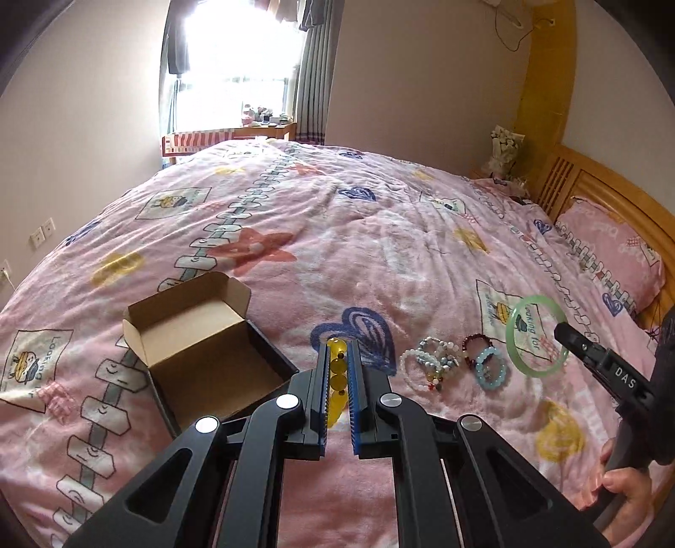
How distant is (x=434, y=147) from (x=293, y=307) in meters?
1.904

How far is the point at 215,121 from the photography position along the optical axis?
83.74 inches

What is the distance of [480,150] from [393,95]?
803mm

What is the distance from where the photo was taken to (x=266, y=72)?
1876mm

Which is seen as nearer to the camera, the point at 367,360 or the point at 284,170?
the point at 367,360

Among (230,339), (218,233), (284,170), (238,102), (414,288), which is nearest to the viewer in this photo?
(230,339)

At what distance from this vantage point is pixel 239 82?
6.330 feet

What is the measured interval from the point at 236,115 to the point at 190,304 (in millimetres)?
2739

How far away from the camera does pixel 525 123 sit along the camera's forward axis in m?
1.295

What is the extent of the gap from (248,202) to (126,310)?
0.439 meters

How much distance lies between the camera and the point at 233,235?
50.2cm

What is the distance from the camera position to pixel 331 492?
8.00 inches

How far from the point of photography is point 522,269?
1.950 feet

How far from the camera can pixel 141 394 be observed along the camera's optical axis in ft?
0.758

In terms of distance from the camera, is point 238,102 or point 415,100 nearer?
point 415,100

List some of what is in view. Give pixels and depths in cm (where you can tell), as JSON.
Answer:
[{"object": "pink blanket", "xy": [338, 236], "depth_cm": 56.9}, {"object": "open cardboard box", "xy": [203, 350], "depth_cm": 27.6}, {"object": "yellow bead bracelet", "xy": [338, 371]}]

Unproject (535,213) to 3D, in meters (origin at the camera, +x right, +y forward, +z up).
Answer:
(1.018, 0.992, 0.388)

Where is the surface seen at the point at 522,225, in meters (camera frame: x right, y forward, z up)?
(0.828, 0.906, 0.287)
